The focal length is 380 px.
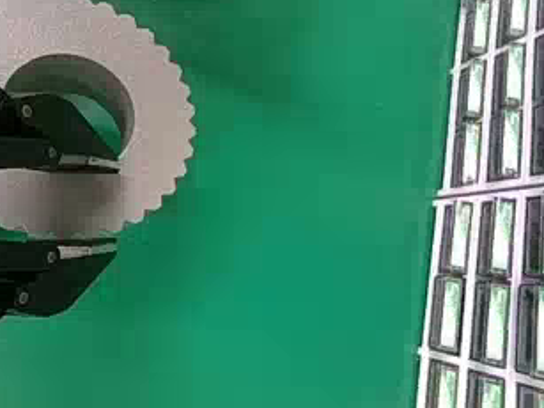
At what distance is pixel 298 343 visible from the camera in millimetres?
326

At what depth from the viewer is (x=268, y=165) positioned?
32.7 cm

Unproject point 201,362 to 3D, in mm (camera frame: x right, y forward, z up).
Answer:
(-52, 281, -117)

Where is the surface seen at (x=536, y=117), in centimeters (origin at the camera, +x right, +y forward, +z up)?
(25.4, 36.6, 8.3)

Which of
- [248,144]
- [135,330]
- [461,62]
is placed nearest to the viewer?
[135,330]

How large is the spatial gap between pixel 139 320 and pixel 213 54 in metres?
0.211

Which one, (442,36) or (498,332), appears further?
(442,36)

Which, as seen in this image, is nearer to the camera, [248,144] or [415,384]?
[248,144]

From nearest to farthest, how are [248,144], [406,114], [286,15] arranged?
[248,144], [286,15], [406,114]

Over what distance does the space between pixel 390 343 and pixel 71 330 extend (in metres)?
0.289

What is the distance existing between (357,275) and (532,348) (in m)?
0.151

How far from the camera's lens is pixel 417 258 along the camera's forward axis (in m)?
0.413

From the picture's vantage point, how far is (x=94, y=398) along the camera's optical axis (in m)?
0.242

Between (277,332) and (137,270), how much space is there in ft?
0.414

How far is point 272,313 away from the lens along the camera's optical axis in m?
0.315

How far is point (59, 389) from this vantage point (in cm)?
23.3

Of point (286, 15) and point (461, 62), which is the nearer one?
point (286, 15)

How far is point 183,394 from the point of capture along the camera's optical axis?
271 mm

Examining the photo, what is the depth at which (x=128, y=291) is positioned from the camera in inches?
10.21

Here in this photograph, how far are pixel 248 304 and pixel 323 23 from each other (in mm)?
275

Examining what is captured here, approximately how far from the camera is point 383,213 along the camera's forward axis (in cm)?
39.3

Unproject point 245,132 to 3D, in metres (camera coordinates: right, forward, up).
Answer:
(-0.022, 0.319, 0.060)

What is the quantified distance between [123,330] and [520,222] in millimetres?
345
